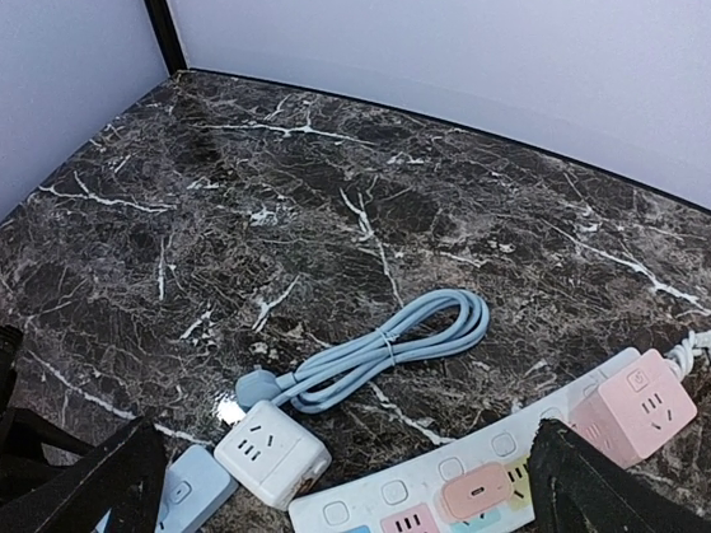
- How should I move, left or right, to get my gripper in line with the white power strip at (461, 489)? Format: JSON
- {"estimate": "right"}
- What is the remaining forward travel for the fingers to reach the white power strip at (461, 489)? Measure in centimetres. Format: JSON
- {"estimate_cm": 7.0}
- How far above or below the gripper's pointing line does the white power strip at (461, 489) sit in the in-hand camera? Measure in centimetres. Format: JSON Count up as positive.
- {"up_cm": -14.4}
